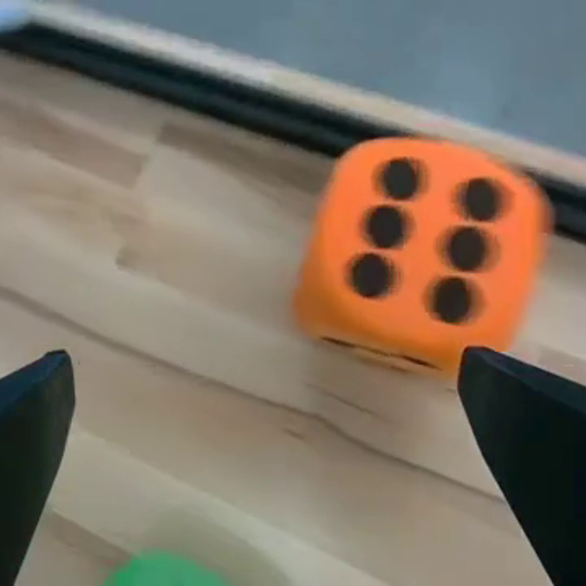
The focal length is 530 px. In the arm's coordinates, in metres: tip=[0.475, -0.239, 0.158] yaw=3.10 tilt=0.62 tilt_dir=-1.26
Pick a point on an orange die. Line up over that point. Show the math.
Orange die: pixel (432, 228)
Spot straight below the gripper: (327, 399)
Offset right in the picture ~ 0.044 m
Offset up in the picture ~ 0.059 m
Picture right, in the arm's axes = (cos(yaw), sin(yaw)) = (cos(3.10), sin(3.10)) = (-0.999, 0.042)
Picture up, in the arm's axes = (-sin(yaw), cos(yaw)) = (-0.042, -0.999)
Move = offset right * picture right + offset up * picture up = 0.044 * (-0.999, 0.042) + 0.059 * (-0.042, -0.999) = (-0.046, -0.057) m
New position = tip + move = (0.475, -0.239) + (-0.046, -0.057) = (0.429, -0.296) m
Length of the move = sqrt((-0.046)**2 + (-0.057)**2) = 0.073 m
Already lined up (within 0.02 m)? 0.073 >= 0.02, so no
